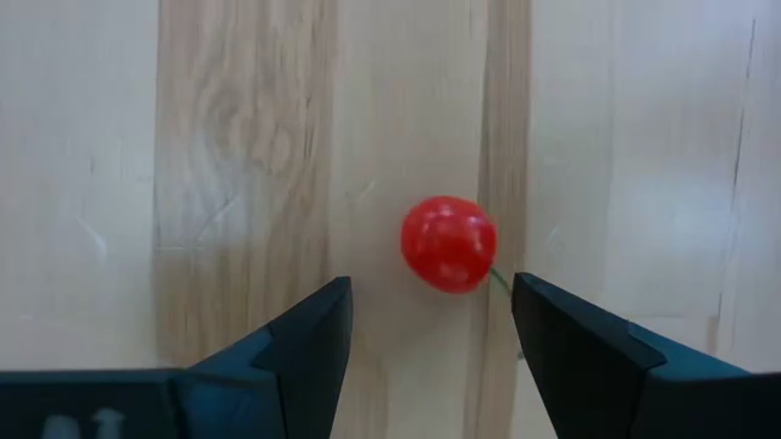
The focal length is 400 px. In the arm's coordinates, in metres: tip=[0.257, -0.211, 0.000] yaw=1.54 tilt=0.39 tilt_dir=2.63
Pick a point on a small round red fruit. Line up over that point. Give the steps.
Small round red fruit: pixel (448, 231)
Where the gripper would land: (428, 291)
Error right in the picture: about 0.004 m
Error up in the picture: about 0.017 m
Picture right, in the arm's axes = (cos(yaw), sin(yaw)) = (cos(1.54), sin(1.54)) = (0.031, 1.000)
Picture up, in the arm's axes = (-sin(yaw), cos(yaw)) = (-1.000, 0.031)
Move = error right * picture right + error up * picture up = 0.004 * (0.031, 1.000) + 0.017 * (-1.000, 0.031) = (-0.017, 0.005) m
Goal = tip + move = (0.257, -0.211) + (-0.017, 0.005) = (0.240, -0.206) m
Distance to move = sqrt((-0.017)^2 + 0.005^2) = 0.018 m
Lined up to begin with (within 0.02 m)? 0.018 < 0.02, so yes
